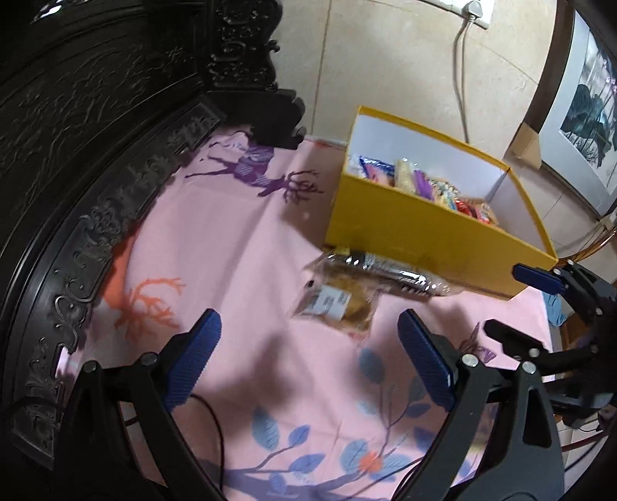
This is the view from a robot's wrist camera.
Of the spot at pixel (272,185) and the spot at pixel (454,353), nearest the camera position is the spot at pixel (454,353).
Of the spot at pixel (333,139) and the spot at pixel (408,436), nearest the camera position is the spot at pixel (408,436).
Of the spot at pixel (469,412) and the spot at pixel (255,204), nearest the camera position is the spot at pixel (469,412).
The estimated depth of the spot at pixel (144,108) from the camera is 22.5 cm.
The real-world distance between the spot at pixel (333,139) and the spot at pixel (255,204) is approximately 26.7 cm.
